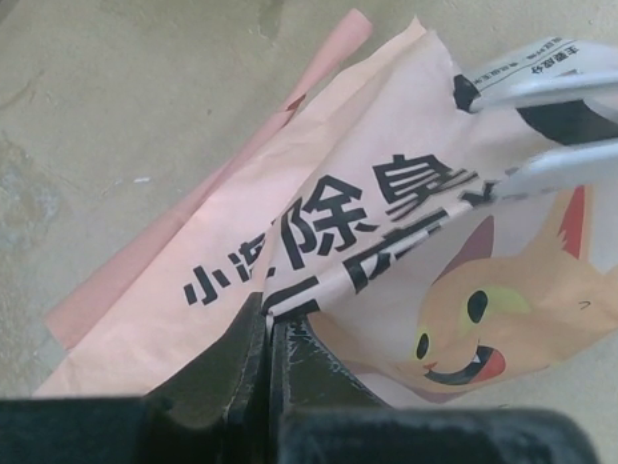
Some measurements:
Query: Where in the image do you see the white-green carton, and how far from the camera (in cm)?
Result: No white-green carton in view, so I can't say.
